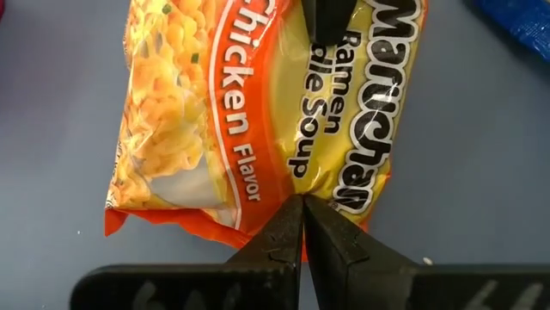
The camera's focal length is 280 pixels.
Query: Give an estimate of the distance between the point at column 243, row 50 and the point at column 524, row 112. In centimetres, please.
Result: My estimate is 12 cm.
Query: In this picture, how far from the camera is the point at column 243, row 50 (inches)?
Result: It's 4 in away.
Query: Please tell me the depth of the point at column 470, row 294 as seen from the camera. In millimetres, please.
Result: Depth: 36 mm.
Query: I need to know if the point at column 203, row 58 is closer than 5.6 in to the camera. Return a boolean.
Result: true
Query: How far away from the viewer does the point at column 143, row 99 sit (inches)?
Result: Looks like 4 in.
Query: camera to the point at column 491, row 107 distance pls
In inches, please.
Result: That's 5 in.
